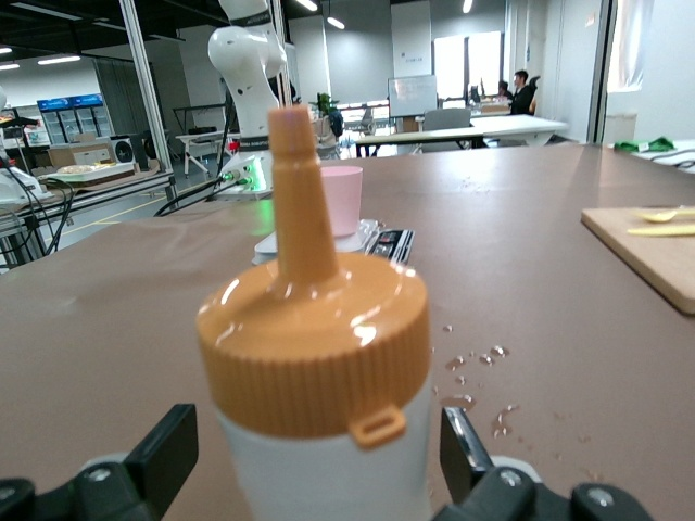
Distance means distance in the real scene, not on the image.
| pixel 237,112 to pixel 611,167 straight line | 38.2 inches. |
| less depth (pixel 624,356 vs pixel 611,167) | Pixel 624,356. |
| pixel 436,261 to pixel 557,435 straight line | 12.3 inches. |
